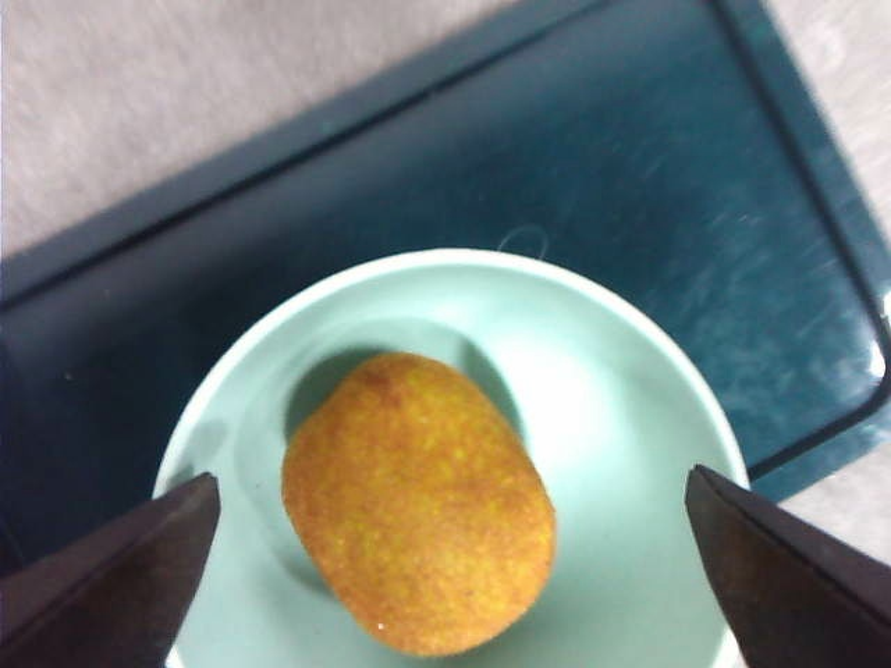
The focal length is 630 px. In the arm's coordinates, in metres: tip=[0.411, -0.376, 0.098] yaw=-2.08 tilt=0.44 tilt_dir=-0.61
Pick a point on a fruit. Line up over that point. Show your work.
Fruit: at (416, 504)
Going straight down, the gripper lands at: (455, 471)
Offset right in the image ≈ -0.009 m
Offset up in the image ≈ -0.006 m
Image right, in the arm's axes = (cos(yaw), sin(yaw)) = (cos(-2.08), sin(-2.08)) = (-0.487, -0.873)
Image up, in the arm's axes = (-sin(yaw), cos(yaw)) = (0.873, -0.487)
Move = offset right × image right + offset up × image up = -0.009 × (-0.487, -0.873) + (-0.006) × (0.873, -0.487) = (-0.001, 0.011) m
Target = tip + move = (0.411, -0.376) + (-0.001, 0.011) = (0.410, -0.365) m
Length of the move = √((-0.001)² + 0.011²) = 0.011 m
Already lined up (within 0.02 m)? 0.011 < 0.02, so yes
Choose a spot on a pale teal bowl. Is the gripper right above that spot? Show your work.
Pale teal bowl: at (627, 419)
Going straight down, the gripper lands at: (455, 471)
Offset right in the image ≈ 0.046 m
Offset up in the image ≈ 0.011 m
Image right, in the arm's axes = (cos(yaw), sin(yaw)) = (cos(-2.08), sin(-2.08)) = (-0.487, -0.873)
Image up, in the arm's axes = (-sin(yaw), cos(yaw)) = (0.873, -0.487)
Move = offset right × image right + offset up × image up = 0.046 × (-0.487, -0.873) + 0.011 × (0.873, -0.487) = (-0.013, -0.046) m
Target = tip + move = (0.411, -0.376) + (-0.013, -0.046) = (0.398, -0.422) m
Length of the move = √((-0.013)² + (-0.046)²) = 0.048 m
Lined up (within 0.02 m)? 0.048 ≥ 0.02, so no
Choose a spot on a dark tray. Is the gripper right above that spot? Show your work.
Dark tray: at (416, 180)
Going straight down, the gripper lands at: (455, 471)
Offset right in the image ≈ -0.009 m
Offset up in the image ≈ 0.082 m
Image right, in the arm's axes = (cos(yaw), sin(yaw)) = (cos(-2.08), sin(-2.08)) = (-0.487, -0.873)
Image up, in the arm's axes = (-sin(yaw), cos(yaw)) = (0.873, -0.487)
Move = offset right × image right + offset up × image up = -0.009 × (-0.487, -0.873) + 0.082 × (0.873, -0.487) = (0.076, -0.032) m
Target = tip + move = (0.411, -0.376) + (0.076, -0.032) = (0.487, -0.408) m
Length of the move = √(0.076² + (-0.032)²) = 0.082 m
Lined up (within 0.02 m)? 0.082 ≥ 0.02, so no
